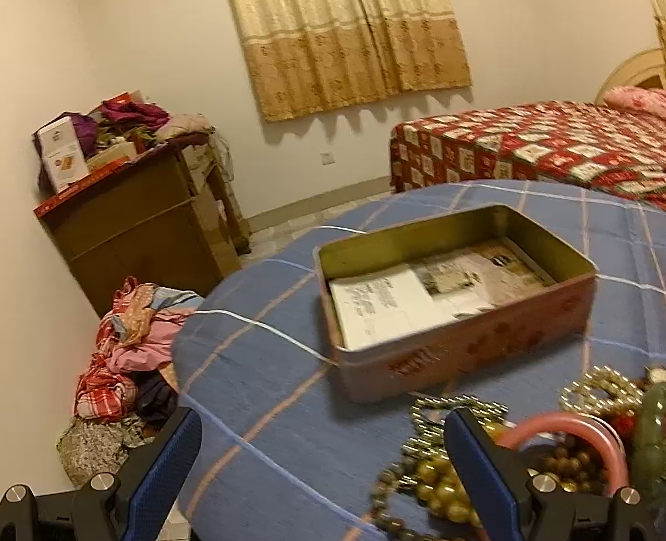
The camera sees pixel (x=82, y=284) at a depth of 109.2 centimetres.
Pixel (x=53, y=472) has a depth from the camera of 58.6 centimetres.
Between pixel (x=318, y=125) and pixel (x=189, y=154), the greater distance from the camera belongs to pixel (x=318, y=125).
Looking through the camera, pixel (x=341, y=487) is about 15.4 centimetres away.
In the real scene, pixel (x=404, y=481) and pixel (x=53, y=472) are separated by 102.9 centimetres, point to point.
The distance between the camera and pixel (x=342, y=120) comes out to 220.1 centimetres.
